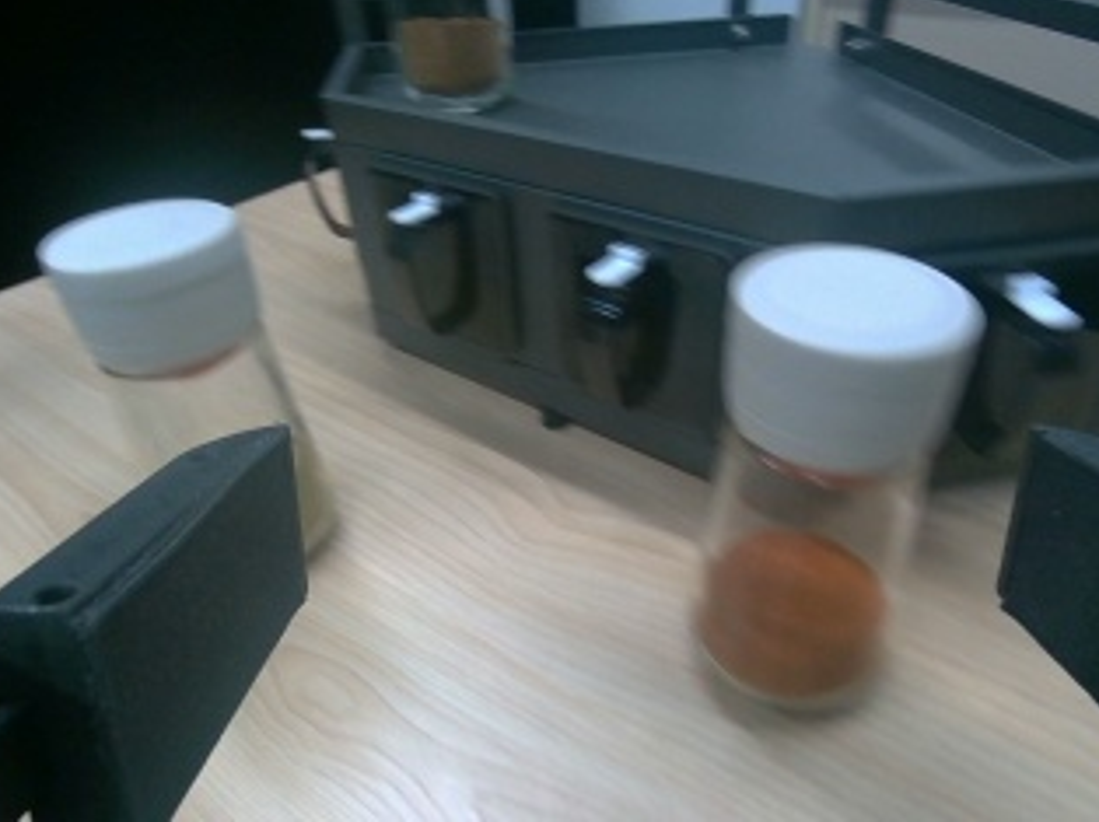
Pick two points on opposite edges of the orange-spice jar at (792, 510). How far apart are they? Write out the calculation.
Actual size ≈ 14.7 cm
Edge pixels: (738, 688), (873, 250)
Size in pixels = √((873 − 738)² + (688 − 250)²) = 458 px
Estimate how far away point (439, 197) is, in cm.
36.8
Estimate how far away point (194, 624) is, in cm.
7.1
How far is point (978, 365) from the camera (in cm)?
27.9
